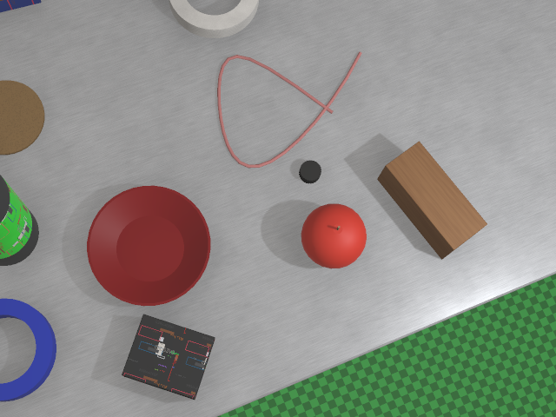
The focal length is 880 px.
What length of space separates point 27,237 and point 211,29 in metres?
0.339

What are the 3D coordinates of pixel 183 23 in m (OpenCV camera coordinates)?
(-0.118, -0.232, 1.093)

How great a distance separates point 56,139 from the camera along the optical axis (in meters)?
1.057

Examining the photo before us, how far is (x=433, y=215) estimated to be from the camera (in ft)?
3.301

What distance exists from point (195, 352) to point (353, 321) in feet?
0.617

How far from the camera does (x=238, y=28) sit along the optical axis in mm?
1099

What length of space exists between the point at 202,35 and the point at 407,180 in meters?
0.317

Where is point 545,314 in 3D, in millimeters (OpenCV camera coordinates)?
(579, 229, 1914)

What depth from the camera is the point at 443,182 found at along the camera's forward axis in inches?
40.05

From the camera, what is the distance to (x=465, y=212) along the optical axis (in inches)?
39.74

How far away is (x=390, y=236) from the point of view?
1.054 m

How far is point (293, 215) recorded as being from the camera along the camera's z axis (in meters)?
1.053

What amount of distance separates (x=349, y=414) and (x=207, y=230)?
0.938 meters

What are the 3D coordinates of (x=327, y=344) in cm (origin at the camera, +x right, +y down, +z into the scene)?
(5.8, 15.7, 101.6)

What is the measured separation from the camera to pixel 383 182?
105.8cm

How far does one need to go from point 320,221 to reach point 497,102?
0.298 metres

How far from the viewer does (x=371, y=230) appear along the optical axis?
1055 mm
